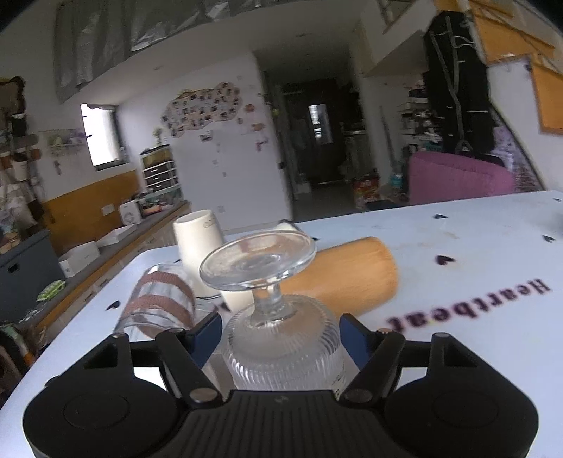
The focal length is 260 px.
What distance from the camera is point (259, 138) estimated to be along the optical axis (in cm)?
246.4

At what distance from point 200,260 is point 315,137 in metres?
4.40

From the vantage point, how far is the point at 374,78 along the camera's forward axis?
2.01 m

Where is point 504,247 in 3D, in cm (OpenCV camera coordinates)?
(32.8, -1.4, 28.3)

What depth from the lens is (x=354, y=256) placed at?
0.23 m

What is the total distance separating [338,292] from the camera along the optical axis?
0.718 feet

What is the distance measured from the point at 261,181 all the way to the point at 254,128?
1.864ft

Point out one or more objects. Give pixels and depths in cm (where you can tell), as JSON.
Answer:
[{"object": "clear ribbed stemmed glass cup", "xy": [282, 335]}, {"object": "striped glass", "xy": [158, 303]}, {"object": "white paper cup", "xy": [199, 240], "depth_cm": 31.7}, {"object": "wooden cup", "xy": [345, 278], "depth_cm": 22.1}]

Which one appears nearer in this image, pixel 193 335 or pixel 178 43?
pixel 193 335

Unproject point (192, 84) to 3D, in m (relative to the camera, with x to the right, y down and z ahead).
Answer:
(-0.937, -1.817, 2.225)

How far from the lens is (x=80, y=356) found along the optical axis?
0.845 ft

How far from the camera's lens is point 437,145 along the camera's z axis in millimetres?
1167

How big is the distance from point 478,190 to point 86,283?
1.93m

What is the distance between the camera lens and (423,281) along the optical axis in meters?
0.27

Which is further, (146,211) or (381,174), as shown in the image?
(381,174)

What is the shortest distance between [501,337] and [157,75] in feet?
9.64

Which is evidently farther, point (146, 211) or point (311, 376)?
point (146, 211)

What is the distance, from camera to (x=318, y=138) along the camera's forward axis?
4.16 metres
